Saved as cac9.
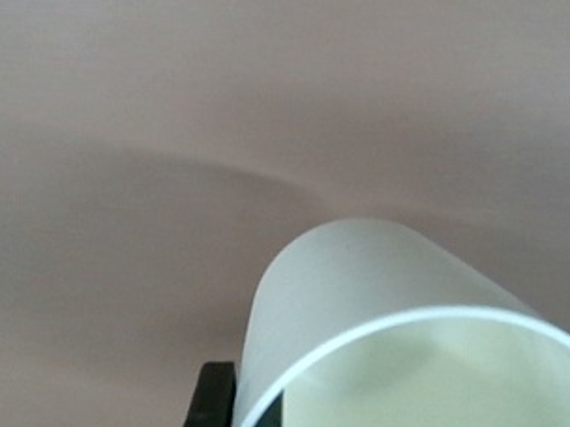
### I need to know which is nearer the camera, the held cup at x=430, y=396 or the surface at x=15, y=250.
The held cup at x=430, y=396.

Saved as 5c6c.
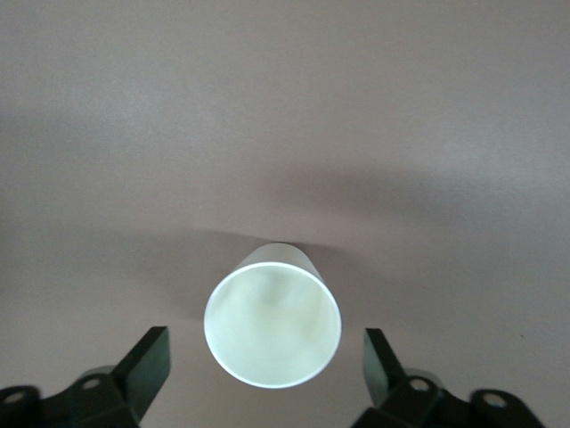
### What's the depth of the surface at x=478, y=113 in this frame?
253 millimetres.

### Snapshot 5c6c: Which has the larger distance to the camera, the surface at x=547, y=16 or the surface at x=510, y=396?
The surface at x=547, y=16.

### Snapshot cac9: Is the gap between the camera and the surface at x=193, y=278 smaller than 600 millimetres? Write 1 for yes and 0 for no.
1

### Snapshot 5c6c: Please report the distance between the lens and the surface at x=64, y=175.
258 millimetres.

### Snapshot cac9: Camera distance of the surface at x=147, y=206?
238 millimetres.

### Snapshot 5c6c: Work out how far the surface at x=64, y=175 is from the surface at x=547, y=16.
367 millimetres.

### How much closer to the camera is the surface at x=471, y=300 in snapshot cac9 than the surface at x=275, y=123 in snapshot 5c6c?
117 millimetres.

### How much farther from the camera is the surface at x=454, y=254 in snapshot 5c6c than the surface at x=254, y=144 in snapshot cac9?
38 millimetres.

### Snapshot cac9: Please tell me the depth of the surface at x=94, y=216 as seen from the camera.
238 millimetres.

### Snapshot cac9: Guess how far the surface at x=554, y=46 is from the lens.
232 millimetres.

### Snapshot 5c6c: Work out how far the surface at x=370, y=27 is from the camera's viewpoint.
241 millimetres.

